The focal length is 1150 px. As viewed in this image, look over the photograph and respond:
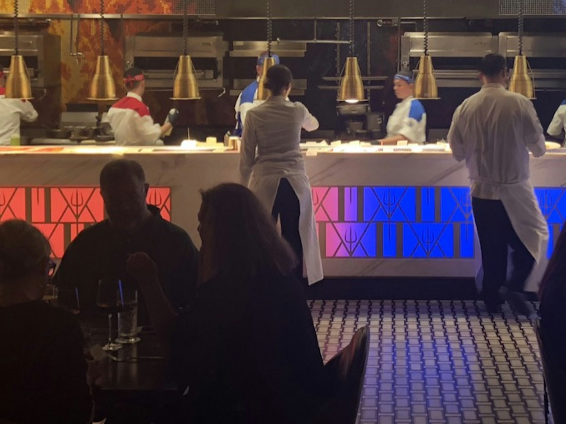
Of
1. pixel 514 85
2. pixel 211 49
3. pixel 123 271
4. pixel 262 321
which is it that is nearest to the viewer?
pixel 262 321

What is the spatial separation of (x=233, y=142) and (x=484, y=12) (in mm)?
2323

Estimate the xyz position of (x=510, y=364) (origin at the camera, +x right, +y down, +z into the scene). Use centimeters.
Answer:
(138, 92, 694)

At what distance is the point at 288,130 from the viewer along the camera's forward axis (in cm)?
801

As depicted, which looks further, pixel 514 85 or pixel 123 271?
pixel 514 85

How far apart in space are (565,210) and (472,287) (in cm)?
93

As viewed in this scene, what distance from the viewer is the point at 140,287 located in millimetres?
3978

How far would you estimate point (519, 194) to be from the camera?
810 cm

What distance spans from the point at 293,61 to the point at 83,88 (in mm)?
2151

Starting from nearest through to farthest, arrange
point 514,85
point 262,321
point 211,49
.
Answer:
point 262,321
point 514,85
point 211,49

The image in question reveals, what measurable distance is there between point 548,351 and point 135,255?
143cm

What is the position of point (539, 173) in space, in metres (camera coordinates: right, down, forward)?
(1.93, -0.29, 8.61)

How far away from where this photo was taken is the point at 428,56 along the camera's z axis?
30.4ft

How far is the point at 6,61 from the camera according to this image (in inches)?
461

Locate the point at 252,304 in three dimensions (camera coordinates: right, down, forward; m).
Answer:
(-0.09, 0.28, 3.55)

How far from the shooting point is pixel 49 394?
10.1ft

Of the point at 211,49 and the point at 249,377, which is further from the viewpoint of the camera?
the point at 211,49

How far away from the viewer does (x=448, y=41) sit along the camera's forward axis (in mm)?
11087

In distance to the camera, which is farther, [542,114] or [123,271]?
[542,114]

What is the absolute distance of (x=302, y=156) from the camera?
824 centimetres

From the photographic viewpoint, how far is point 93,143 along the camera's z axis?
10.8m

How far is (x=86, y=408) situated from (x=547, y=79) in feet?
29.0

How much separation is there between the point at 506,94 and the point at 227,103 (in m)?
4.20
